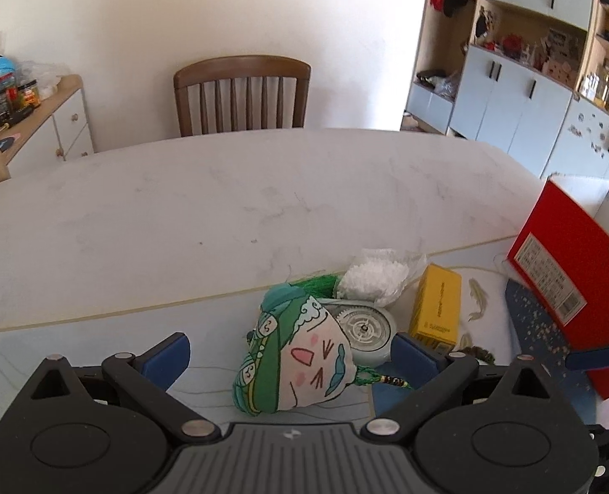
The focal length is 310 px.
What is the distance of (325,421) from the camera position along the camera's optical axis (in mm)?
173

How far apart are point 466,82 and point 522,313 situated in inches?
101.27

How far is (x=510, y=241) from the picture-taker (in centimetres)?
33.2

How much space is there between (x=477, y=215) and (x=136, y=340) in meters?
0.399

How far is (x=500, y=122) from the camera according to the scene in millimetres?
1901

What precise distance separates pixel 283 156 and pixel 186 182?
13.5cm

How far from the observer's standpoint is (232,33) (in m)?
0.856

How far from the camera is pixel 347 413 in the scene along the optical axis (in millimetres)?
178

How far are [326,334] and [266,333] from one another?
1.29 inches

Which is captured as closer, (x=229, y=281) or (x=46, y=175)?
(x=229, y=281)

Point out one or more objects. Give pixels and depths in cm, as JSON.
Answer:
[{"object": "white marble table", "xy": [210, 199], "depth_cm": 32.7}, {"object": "wooden chair", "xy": [242, 95], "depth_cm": 97.6}]

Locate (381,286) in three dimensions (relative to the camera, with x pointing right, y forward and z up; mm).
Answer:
(57, 225, -29)

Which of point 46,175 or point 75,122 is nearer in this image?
point 46,175

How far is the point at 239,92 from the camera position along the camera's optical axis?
967mm

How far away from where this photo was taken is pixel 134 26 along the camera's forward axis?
70.6cm

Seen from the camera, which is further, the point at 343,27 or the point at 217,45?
the point at 343,27

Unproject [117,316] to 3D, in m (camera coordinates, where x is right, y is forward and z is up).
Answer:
(-0.144, 0.208, -0.053)

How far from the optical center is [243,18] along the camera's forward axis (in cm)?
82.9
